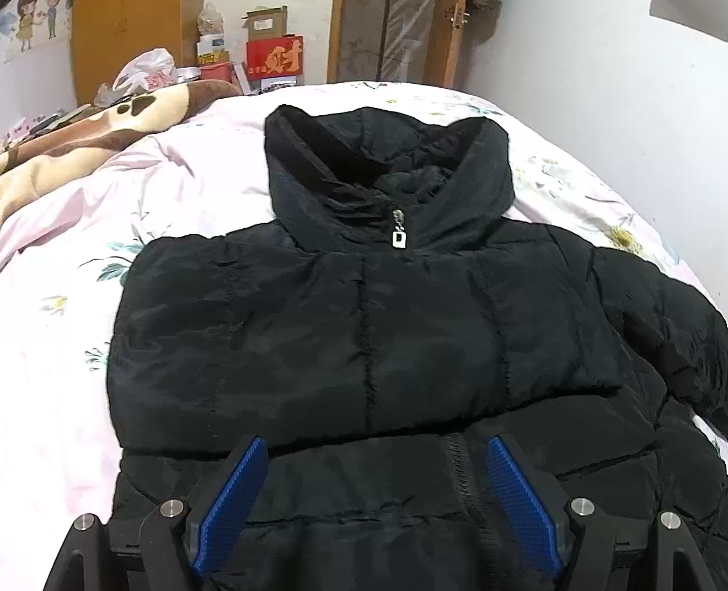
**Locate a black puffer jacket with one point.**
(384, 347)

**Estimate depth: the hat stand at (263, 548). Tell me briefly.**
I don't see any hat stand in this image.

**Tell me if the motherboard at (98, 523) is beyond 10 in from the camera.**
I can't spot any motherboard.

